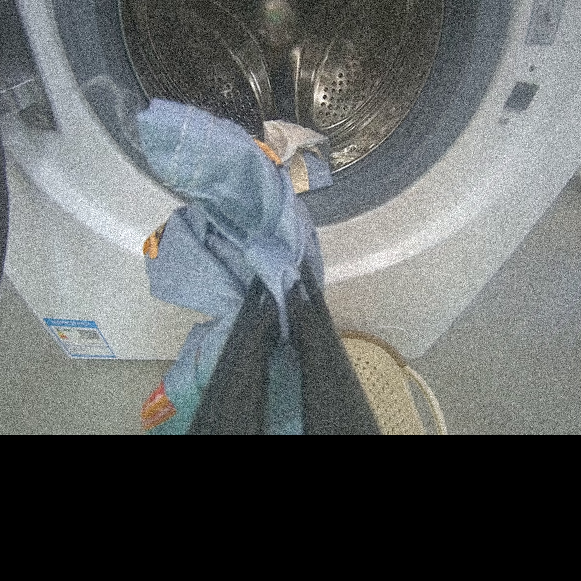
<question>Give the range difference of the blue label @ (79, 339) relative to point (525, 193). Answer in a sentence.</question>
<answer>That's about 11.3 centimetres.</answer>
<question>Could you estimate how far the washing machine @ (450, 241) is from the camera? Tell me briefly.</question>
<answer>Maybe 32.7 centimetres.</answer>
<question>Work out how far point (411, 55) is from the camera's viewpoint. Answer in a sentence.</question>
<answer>The depth is 53.6 centimetres.</answer>
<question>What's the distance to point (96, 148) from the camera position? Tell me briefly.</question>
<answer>Somewhere near 25.3 centimetres.</answer>
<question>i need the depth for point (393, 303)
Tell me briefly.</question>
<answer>Close to 39.0 centimetres.</answer>
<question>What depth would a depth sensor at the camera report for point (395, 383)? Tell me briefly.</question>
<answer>Close to 38.8 centimetres.</answer>
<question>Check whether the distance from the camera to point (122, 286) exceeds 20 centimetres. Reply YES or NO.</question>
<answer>YES</answer>
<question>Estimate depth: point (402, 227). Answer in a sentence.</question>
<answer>It's about 32.8 centimetres away.</answer>
